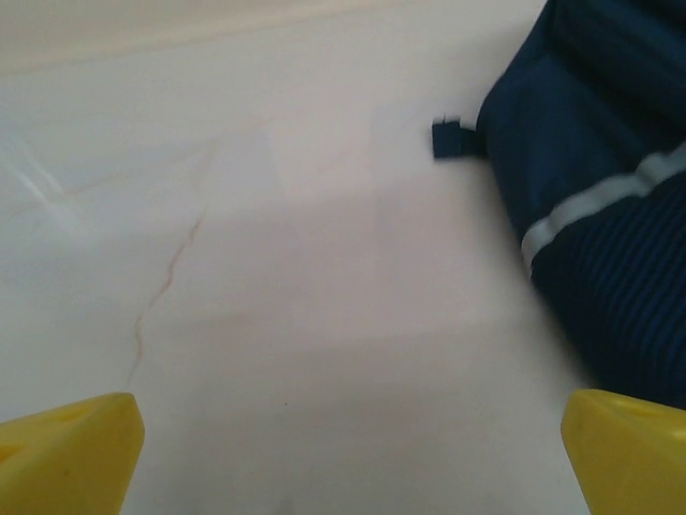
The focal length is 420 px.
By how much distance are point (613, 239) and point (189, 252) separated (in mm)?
191

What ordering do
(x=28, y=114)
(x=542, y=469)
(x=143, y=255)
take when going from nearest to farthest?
(x=542, y=469), (x=143, y=255), (x=28, y=114)

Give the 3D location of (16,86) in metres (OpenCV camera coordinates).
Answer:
(-0.280, -0.146, 0.357)

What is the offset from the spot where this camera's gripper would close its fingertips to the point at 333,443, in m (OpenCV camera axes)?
(-0.005, 0.035, 0.064)

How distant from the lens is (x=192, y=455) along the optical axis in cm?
16.1

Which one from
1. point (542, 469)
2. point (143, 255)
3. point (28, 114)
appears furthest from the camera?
point (28, 114)

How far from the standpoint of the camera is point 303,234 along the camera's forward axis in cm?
22.0

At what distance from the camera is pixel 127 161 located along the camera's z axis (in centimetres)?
27.6

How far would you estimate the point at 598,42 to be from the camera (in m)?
0.18

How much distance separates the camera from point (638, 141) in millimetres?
157

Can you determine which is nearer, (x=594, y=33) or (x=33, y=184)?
(x=594, y=33)

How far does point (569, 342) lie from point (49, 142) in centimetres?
35.0

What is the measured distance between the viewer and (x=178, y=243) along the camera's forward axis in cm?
22.7

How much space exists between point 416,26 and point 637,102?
0.738 feet

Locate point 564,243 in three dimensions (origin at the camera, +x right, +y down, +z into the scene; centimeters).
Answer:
(8.3, -0.5, 15.8)

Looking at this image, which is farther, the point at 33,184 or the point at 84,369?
the point at 33,184

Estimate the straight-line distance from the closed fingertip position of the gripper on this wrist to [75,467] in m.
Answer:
0.05

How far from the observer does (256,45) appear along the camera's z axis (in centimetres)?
35.1

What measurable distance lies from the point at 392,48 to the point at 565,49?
15.4 centimetres

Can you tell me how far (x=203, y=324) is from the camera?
0.20m

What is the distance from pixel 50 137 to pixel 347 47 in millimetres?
232

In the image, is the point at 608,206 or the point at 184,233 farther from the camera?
the point at 184,233

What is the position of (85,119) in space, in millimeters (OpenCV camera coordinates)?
(-194, -103, 313)

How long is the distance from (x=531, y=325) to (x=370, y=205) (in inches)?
3.92

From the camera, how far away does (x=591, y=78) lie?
7.23 inches

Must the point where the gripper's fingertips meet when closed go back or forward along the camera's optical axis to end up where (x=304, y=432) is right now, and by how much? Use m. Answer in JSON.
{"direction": "forward", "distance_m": 0.068}

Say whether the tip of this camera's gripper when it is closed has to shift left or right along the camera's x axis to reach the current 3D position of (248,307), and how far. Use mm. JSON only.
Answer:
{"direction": "left", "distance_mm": 46}
